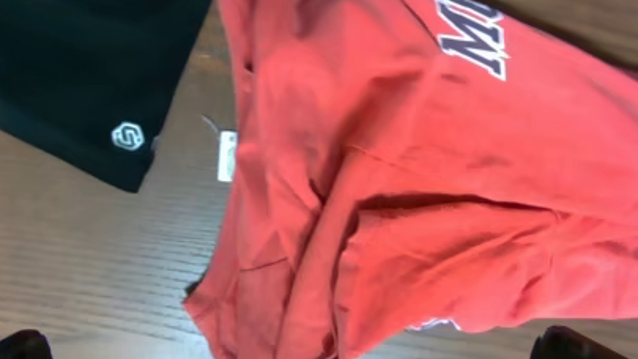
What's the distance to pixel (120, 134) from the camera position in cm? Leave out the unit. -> 31
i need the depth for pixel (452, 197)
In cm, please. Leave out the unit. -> 32
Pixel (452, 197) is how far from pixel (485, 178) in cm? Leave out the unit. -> 2
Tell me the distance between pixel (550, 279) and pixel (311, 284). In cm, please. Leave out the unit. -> 15
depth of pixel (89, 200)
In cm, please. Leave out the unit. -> 32
